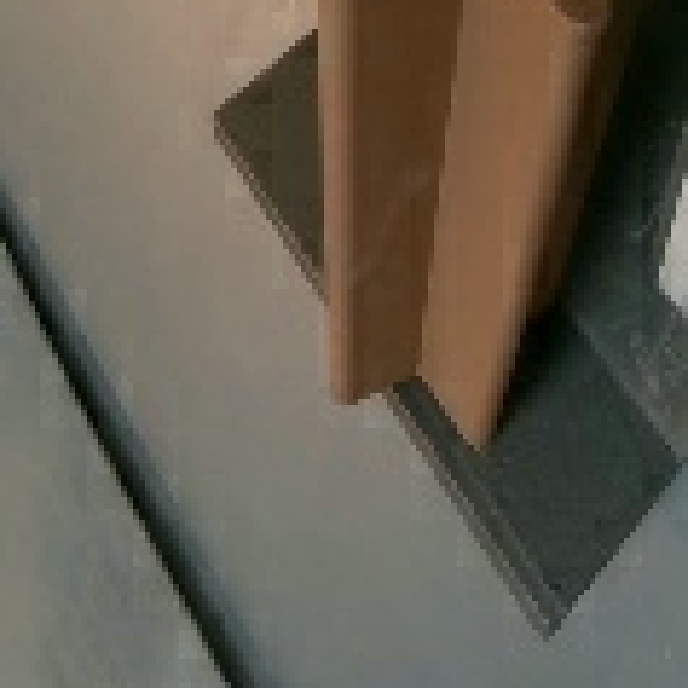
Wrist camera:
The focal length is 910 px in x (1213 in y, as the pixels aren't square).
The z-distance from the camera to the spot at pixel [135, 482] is 32.6 cm.
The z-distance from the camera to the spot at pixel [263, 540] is 28.9 cm.
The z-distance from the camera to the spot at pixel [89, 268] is 32.5 cm.
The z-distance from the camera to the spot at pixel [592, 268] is 19.8 cm.
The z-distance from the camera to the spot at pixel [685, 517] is 20.1 cm.
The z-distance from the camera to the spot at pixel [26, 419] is 32.5 cm.
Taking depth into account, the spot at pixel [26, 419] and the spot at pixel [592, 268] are 20.9 cm apart.
